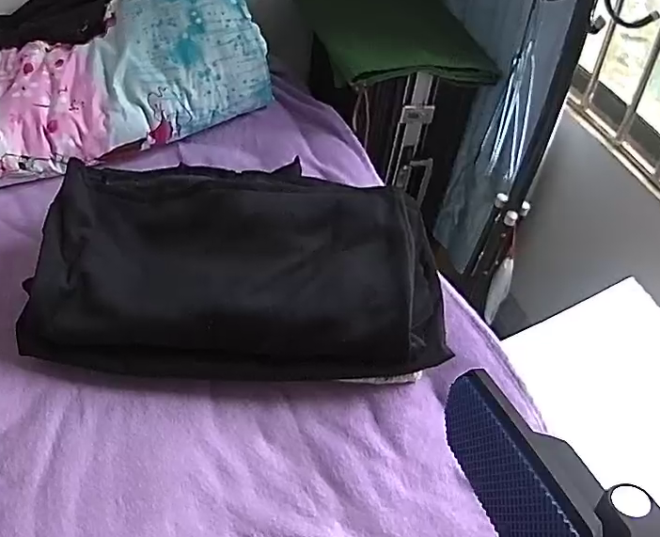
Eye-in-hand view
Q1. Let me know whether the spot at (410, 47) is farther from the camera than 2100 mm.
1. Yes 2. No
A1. 2.

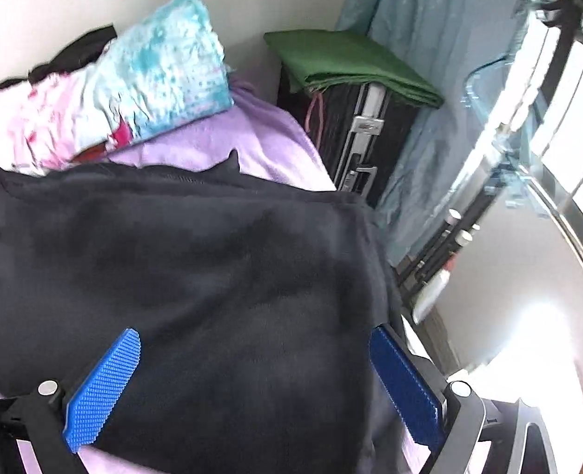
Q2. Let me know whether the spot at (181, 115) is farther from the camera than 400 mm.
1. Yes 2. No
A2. 1.

